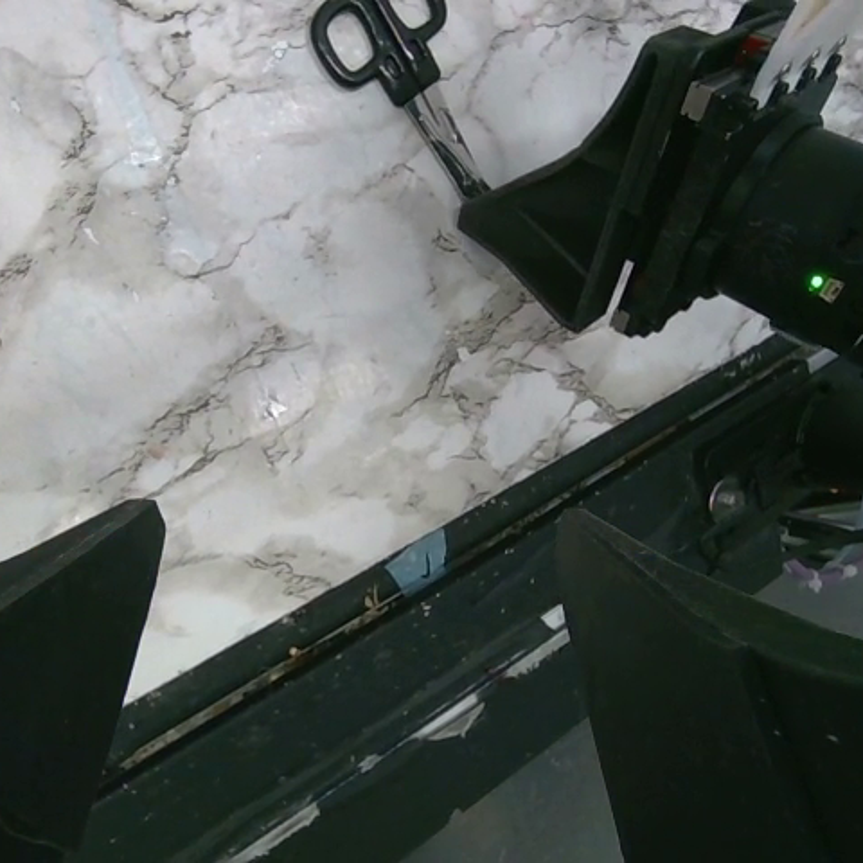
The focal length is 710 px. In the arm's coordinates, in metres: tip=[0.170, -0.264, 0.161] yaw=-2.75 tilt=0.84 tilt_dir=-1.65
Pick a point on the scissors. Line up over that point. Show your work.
Scissors: at (401, 63)
Spot straight below the gripper: (196, 439)
Error right in the picture ~ 0.087 m
Error up in the picture ~ 0.151 m
Picture right, in the arm's axes = (cos(yaw), sin(yaw)) = (cos(-2.75), sin(-2.75)) = (-0.924, -0.382)
Picture up, in the arm's axes = (-sin(yaw), cos(yaw)) = (0.382, -0.924)
Move = error right * picture right + error up * picture up = 0.087 * (-0.924, -0.382) + 0.151 * (0.382, -0.924) = (-0.023, -0.173) m
Goal = tip + move = (0.170, -0.264) + (-0.023, -0.173) = (0.147, -0.437) m
Length of the move = sqrt((-0.023)**2 + (-0.173)**2) = 0.175 m
Lined up before the move (within 0.02 m)? 0.175 >= 0.02, so no
